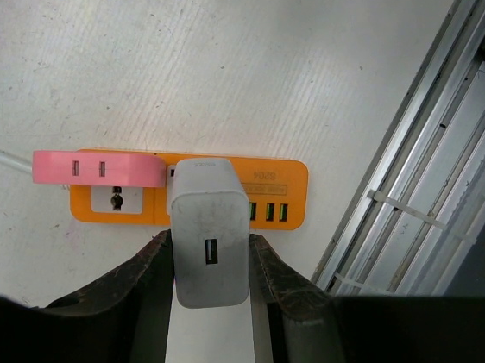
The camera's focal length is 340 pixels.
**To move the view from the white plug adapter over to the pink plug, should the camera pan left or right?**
Left.

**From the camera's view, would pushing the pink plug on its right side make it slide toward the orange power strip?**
No.

